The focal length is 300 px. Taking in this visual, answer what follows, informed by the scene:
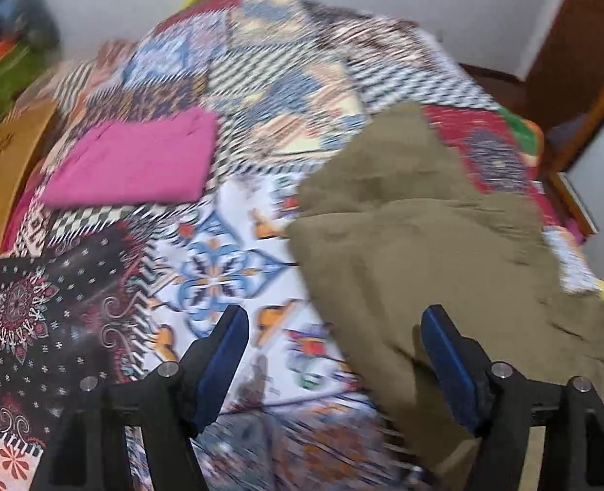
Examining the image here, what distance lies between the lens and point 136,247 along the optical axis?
0.245 m

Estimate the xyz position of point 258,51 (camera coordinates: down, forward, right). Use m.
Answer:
(-0.351, 0.459, -0.090)

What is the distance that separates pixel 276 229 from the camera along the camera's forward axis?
0.254 meters

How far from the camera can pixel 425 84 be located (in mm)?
377

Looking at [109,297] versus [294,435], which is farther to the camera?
[109,297]

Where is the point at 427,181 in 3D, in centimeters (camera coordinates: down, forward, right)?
(-5.3, 22.7, 10.3)

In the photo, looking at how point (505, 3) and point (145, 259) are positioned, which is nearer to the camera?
point (145, 259)

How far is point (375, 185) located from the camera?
223mm

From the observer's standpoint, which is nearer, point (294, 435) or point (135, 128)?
point (294, 435)

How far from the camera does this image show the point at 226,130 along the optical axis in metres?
0.383

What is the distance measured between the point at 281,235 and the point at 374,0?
1596 millimetres

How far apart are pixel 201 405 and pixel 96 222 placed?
29.6 cm

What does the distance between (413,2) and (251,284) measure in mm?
1759

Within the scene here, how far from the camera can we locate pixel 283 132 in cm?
30.0

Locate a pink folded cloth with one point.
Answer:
(135, 162)

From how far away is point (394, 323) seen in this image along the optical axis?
144 mm

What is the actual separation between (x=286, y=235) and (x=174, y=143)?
0.729 ft

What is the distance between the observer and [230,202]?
0.835 ft
